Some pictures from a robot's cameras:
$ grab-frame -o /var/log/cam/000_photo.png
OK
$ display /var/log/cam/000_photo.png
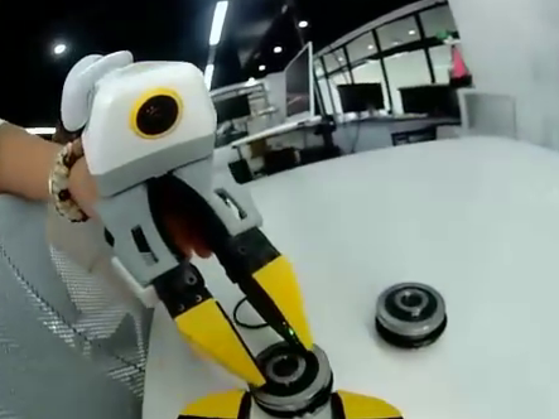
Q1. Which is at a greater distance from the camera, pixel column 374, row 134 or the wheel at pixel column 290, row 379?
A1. pixel column 374, row 134

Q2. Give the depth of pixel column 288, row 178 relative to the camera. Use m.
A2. 0.576

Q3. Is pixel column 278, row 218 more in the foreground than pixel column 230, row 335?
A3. nope

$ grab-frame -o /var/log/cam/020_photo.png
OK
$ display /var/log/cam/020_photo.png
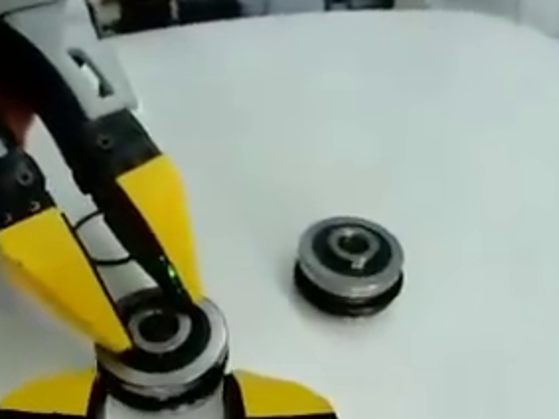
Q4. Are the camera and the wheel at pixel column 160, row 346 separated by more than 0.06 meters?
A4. yep

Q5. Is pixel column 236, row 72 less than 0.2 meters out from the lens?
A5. nope

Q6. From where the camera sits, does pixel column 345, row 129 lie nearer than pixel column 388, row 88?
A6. yep

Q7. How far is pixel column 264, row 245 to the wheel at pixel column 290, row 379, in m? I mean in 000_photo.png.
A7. 0.067

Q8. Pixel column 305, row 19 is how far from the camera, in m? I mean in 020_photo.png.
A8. 0.670

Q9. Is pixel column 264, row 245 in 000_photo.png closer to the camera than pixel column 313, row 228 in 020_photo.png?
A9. yep

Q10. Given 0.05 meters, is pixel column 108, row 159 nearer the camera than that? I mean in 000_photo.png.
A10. nope

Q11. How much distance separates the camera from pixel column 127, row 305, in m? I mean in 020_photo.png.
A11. 0.125

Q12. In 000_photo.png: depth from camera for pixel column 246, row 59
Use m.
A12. 0.914

